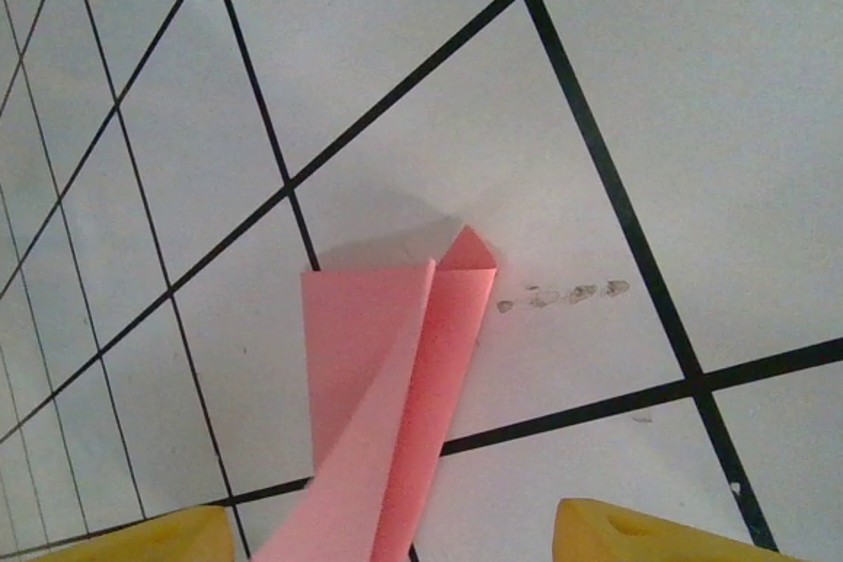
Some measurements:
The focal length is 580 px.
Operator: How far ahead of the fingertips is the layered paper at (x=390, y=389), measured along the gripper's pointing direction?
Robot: Still 0.081 metres.
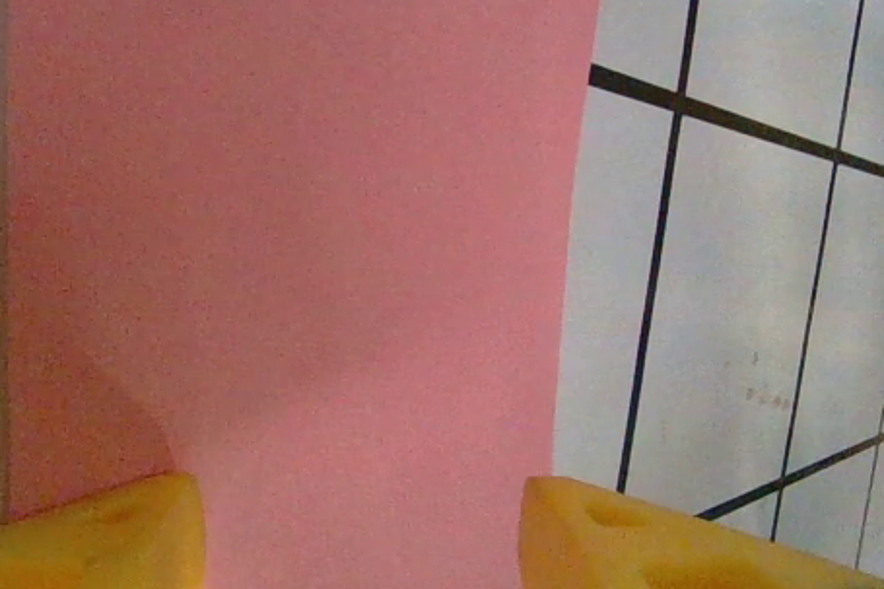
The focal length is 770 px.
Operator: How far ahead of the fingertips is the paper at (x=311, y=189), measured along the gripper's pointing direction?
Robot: Still 0.024 metres.
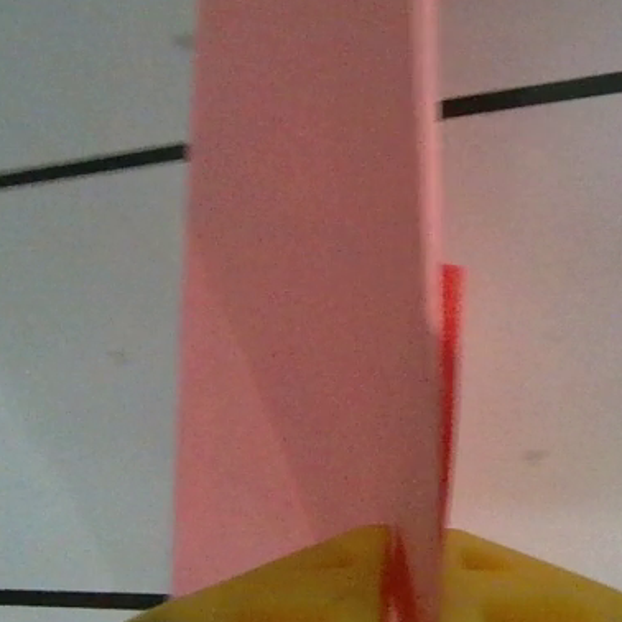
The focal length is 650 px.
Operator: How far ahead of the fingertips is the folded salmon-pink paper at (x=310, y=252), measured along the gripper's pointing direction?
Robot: Still 0.058 metres.
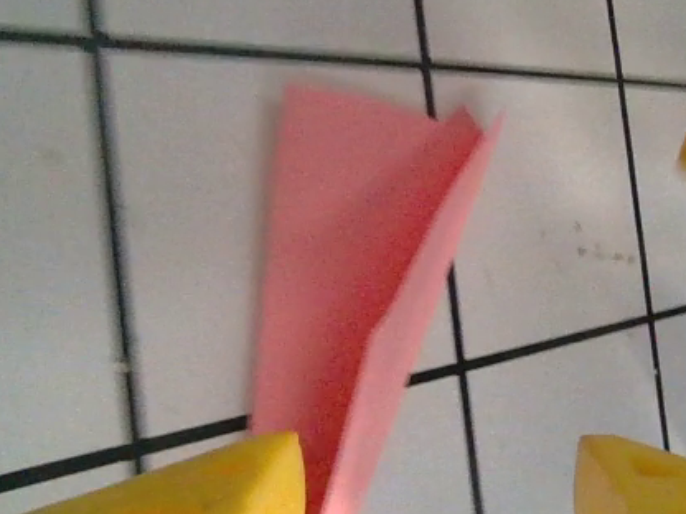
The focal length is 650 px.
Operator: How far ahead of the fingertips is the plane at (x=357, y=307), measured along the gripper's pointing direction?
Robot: Still 0.094 metres.
